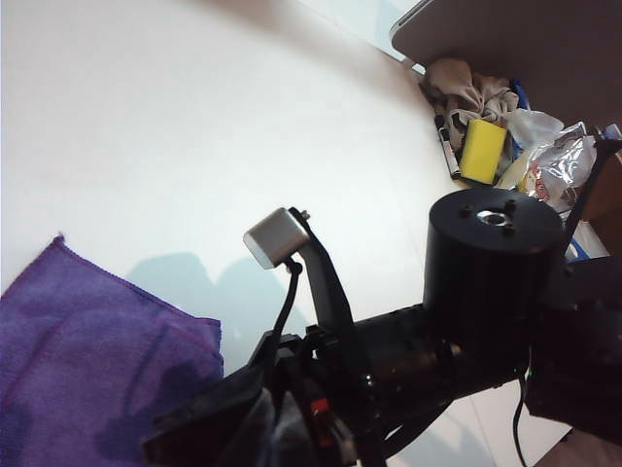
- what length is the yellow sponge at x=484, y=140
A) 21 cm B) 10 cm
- B) 10 cm
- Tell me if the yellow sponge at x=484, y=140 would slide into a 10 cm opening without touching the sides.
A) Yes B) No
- A) Yes
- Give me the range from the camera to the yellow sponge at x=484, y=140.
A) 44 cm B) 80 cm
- B) 80 cm
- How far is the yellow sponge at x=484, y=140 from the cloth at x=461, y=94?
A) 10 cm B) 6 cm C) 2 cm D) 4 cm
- A) 10 cm
